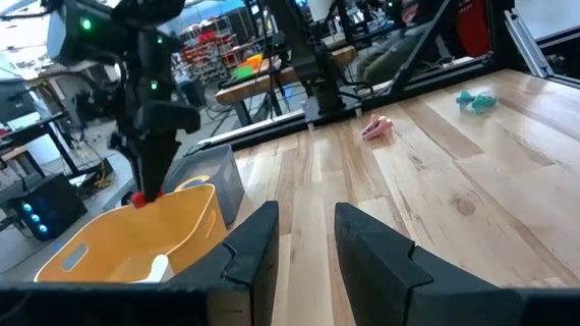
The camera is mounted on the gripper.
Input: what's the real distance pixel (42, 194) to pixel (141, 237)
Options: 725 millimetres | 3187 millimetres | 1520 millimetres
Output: 3187 millimetres
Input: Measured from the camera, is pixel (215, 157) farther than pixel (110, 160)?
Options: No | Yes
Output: No
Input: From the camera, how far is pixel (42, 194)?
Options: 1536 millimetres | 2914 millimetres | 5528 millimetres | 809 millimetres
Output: 2914 millimetres
